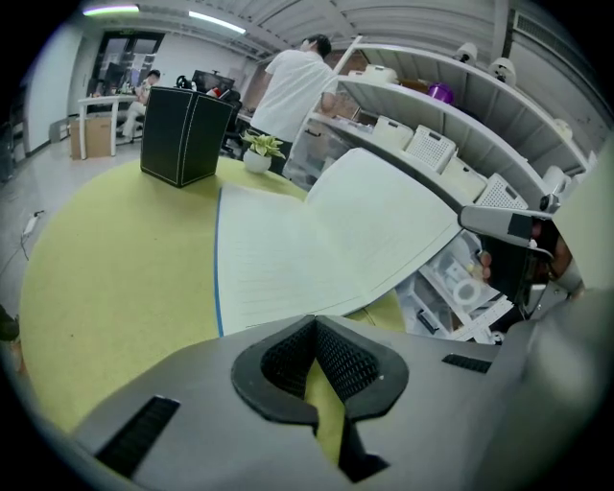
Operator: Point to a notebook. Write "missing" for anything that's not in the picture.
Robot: (287, 248)
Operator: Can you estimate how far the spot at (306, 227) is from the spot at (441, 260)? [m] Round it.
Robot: 0.81
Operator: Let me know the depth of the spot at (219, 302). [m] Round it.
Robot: 0.09
